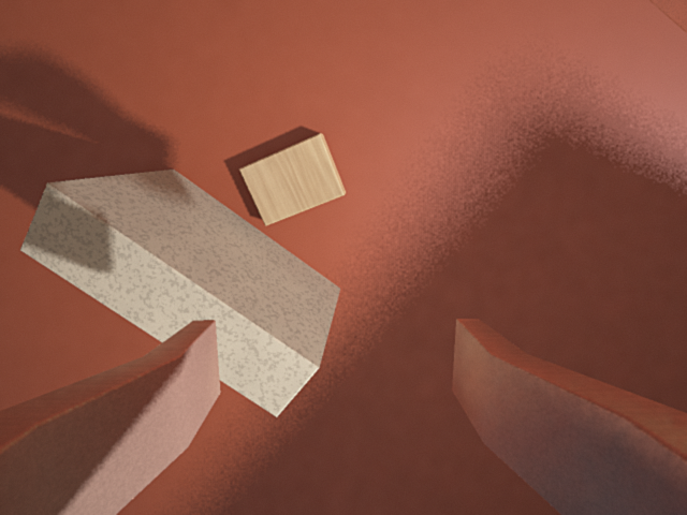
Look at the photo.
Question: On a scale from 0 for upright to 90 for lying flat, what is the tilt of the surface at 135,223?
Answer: approx. 0 degrees

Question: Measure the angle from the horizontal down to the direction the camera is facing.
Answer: approx. 72 degrees

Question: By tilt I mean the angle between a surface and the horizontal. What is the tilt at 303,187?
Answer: approx. 0 degrees

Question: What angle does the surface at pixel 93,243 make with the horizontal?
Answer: approx. 0 degrees

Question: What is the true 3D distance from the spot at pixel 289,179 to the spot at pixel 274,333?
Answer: approx. 102 millimeters

